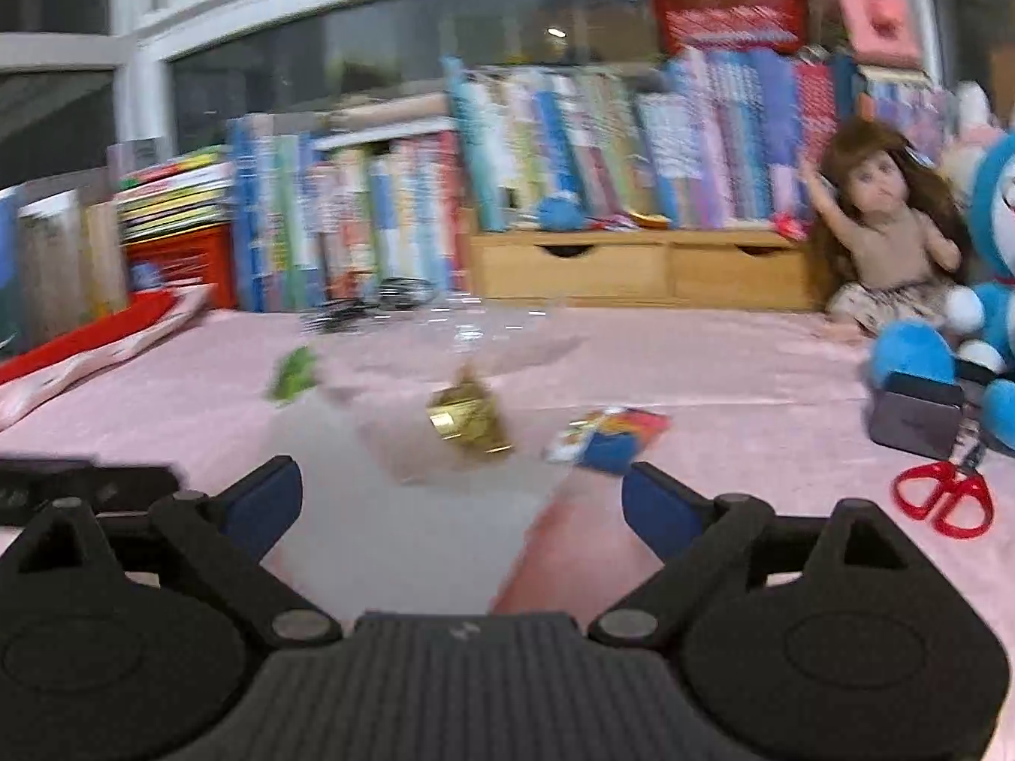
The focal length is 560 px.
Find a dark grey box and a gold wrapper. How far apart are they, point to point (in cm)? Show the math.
Dark grey box: at (916, 421), depth ~ 27.8 cm
Gold wrapper: at (471, 424), depth ~ 37.1 cm
Gap in the image plane ~ 29.5 cm
Depth gap = 37.1 - 27.8 = 9.3 cm
Total distance = sqrt(gap in the image plane**2 + depth gap**2) = sqrt(29.5**2 + 9.3**2) = 30.9 cm
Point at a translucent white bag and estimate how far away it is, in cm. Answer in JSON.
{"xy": [397, 520], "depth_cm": 30.2}
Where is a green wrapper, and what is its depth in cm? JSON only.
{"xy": [293, 369], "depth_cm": 38.8}
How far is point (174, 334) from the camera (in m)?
0.709
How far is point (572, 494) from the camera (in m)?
0.311
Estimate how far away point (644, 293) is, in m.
0.667
